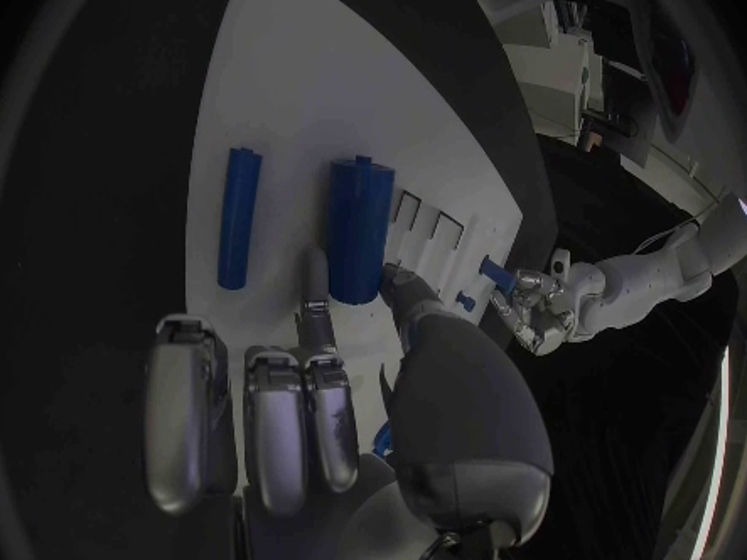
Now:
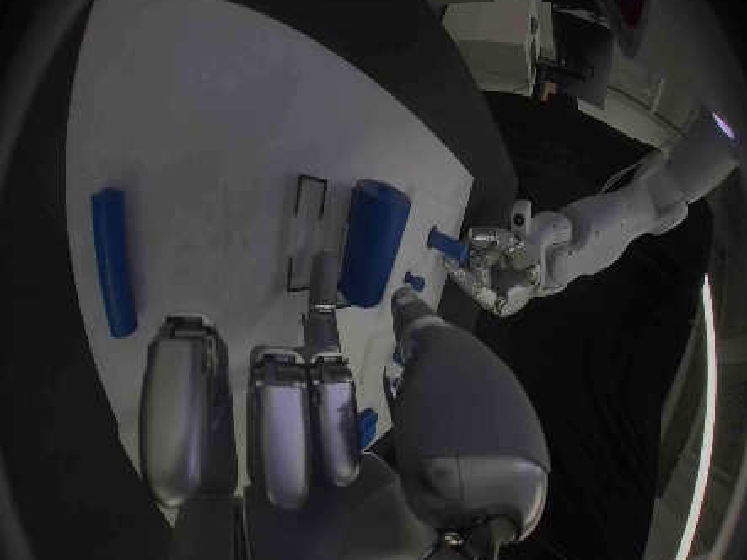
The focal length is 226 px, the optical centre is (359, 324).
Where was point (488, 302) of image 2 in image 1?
[526, 340]
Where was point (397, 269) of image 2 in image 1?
[451, 287]
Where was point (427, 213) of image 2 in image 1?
[483, 242]
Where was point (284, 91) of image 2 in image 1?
[396, 106]
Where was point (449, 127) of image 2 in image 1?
[510, 167]
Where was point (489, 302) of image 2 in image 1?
[528, 340]
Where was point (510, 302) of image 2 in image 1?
[545, 343]
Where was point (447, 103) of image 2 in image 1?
[511, 146]
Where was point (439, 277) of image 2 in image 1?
[484, 300]
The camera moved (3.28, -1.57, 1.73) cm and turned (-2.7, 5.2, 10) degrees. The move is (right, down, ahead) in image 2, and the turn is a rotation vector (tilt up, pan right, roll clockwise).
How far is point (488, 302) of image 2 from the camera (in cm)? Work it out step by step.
Same point in image 1: (526, 340)
Lens distortion: too large to triangulate
Estimated depth ≈ 27.9 cm
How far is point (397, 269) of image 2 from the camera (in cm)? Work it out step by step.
Same point in image 1: (451, 287)
Lens distortion: too large to triangulate
Estimated depth ≈ 21.3 cm
